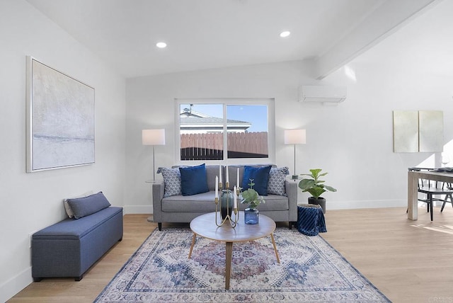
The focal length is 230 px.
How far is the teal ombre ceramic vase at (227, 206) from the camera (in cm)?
243.8
